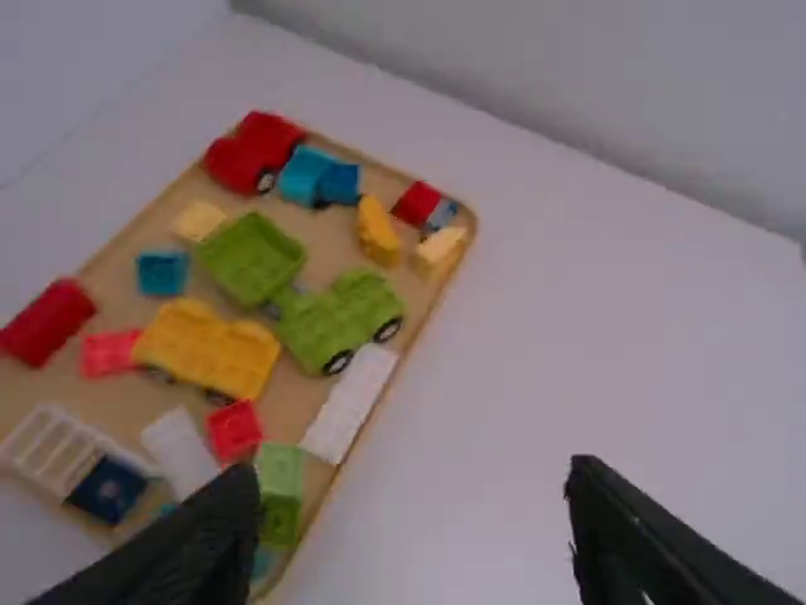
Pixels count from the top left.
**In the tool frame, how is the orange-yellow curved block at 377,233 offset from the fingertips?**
left 3.2 cm, down 5.5 cm, forward 33.2 cm

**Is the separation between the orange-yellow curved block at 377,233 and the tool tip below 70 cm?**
yes

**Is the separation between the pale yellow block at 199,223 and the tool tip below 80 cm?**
yes

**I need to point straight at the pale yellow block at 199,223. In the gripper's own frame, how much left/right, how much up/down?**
left 18.2 cm, down 4.7 cm

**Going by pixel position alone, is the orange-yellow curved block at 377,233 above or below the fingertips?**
above

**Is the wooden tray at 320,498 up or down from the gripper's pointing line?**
down

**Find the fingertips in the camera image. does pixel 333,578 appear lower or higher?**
lower

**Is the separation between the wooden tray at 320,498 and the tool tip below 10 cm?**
no

